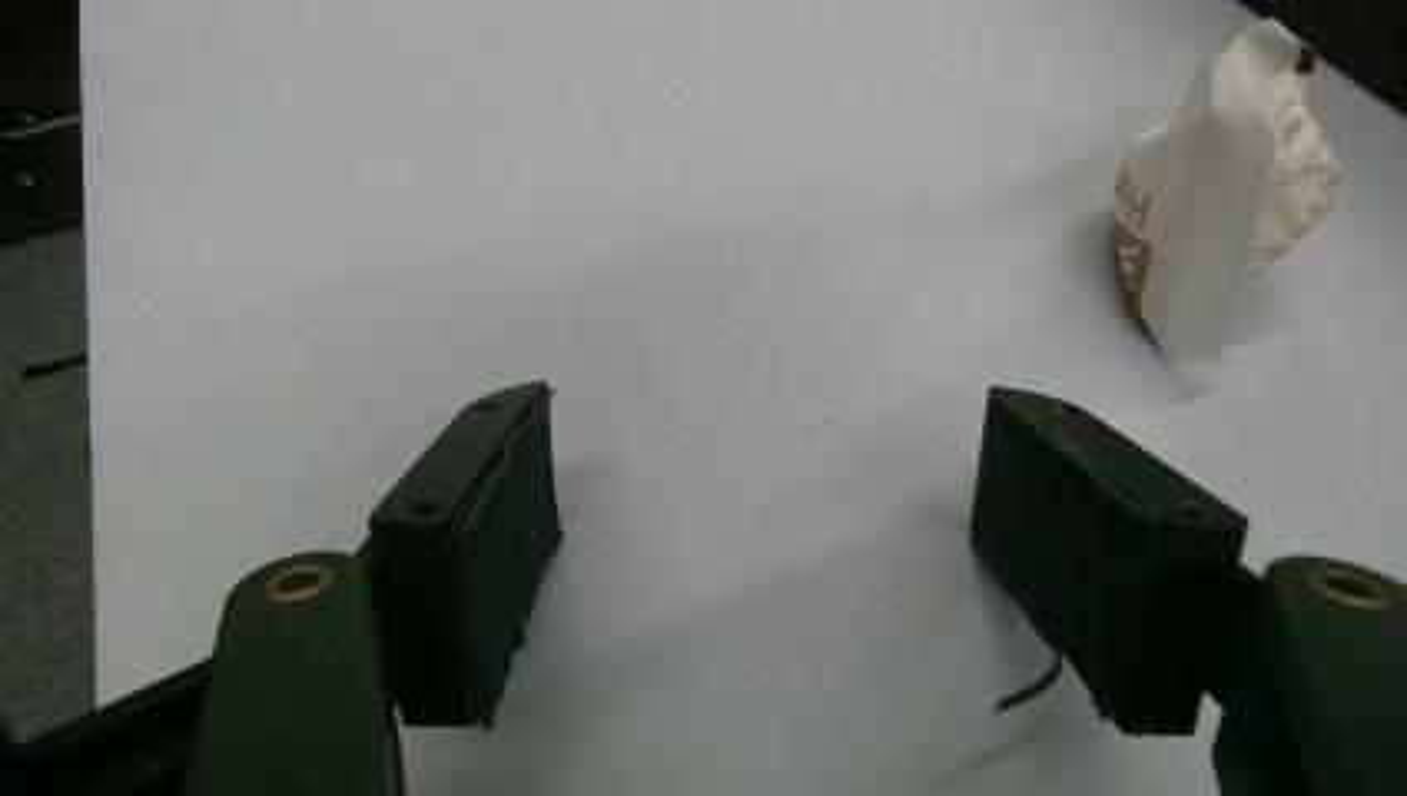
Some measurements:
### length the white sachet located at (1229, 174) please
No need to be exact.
5 cm.

